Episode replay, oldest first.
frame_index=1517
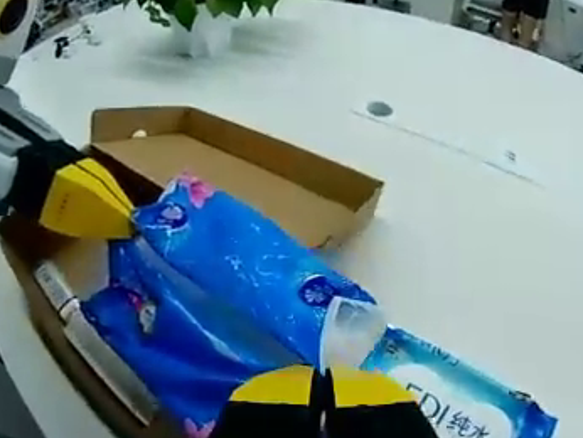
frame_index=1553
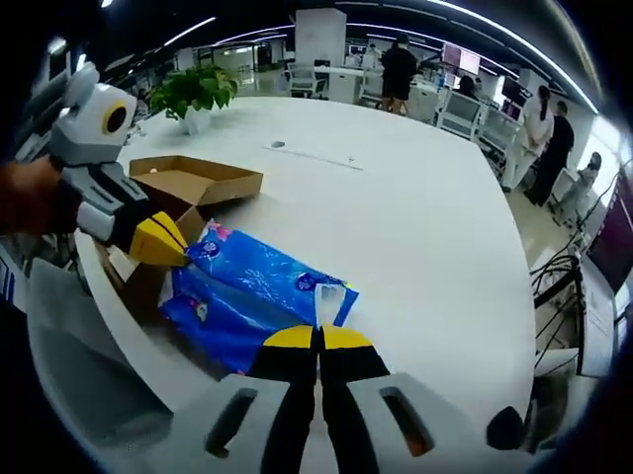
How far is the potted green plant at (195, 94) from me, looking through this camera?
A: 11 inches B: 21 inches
B
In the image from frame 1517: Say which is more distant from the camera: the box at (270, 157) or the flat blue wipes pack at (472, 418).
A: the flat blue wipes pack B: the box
B
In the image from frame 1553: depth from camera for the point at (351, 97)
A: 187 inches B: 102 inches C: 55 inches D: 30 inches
B
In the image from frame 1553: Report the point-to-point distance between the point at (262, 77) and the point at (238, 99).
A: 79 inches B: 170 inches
B
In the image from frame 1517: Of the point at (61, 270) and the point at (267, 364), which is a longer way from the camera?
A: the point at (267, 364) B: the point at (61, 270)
B
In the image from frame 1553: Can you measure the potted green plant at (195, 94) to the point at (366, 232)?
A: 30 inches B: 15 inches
A
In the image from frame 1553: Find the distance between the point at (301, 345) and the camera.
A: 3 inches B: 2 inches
A
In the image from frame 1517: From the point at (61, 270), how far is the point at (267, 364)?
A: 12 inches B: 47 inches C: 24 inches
A
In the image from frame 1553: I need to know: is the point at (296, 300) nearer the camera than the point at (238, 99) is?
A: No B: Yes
B
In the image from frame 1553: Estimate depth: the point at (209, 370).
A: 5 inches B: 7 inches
B
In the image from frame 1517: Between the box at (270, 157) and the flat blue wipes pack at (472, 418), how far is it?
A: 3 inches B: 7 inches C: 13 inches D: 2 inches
C
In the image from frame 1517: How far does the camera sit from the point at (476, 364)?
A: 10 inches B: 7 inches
A
